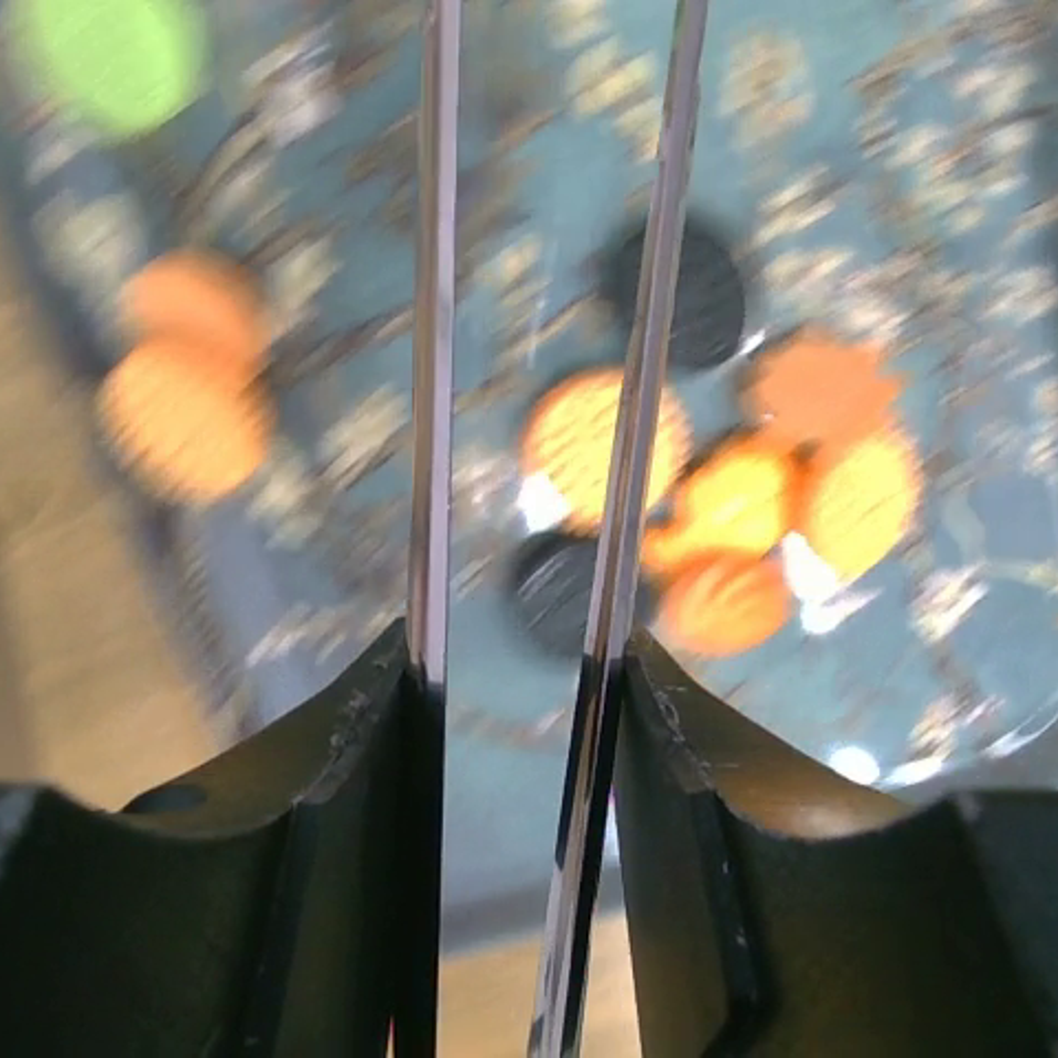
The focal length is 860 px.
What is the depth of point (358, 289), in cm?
25.7
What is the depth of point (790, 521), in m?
0.260
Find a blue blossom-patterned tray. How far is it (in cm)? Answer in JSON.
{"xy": [902, 153], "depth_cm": 25.2}
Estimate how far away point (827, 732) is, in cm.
31.0
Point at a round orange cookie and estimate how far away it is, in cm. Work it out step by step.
Position in the image: (192, 435)
Edges: (111, 374), (248, 478)
Size in the image = √((248 - 111)² + (478 - 374)²) = 172 px
True size ≈ 4.8 cm
Depth = focal length × true size / size in the image = 860 × 4.8 / 172 = 24.0 cm
